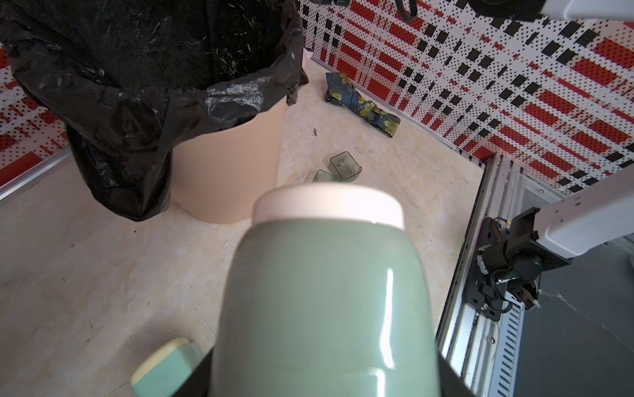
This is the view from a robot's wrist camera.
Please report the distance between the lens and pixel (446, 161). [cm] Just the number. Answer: 59.2
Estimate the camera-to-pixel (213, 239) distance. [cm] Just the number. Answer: 41.5
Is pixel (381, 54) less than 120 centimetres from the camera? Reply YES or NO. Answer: YES
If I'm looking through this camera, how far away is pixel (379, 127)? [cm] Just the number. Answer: 58.7
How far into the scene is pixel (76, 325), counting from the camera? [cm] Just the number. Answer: 33.5
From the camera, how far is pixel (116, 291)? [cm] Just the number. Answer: 35.9
